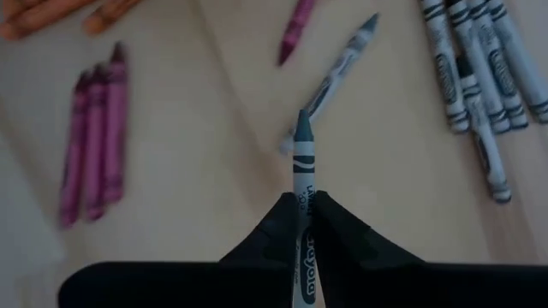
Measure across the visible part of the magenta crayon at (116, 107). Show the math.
Actual size ≈ 9.2 cm
Edges: (111, 202), (120, 44)
Size in pixels = √((120 − 111)² + (202 − 44)²) = 158 px
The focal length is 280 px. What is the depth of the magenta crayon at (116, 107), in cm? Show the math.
Distance = focal length × actual size / size in pixels = 280 × 9.2 / 158 = 16.3 cm
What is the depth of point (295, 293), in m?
0.09
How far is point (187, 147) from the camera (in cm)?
16.8
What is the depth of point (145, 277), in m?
0.04
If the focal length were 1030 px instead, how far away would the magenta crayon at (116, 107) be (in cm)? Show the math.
Distance = focal length × actual size / size in pixels = 1030 × 9.2 / 158 = 60.0 cm
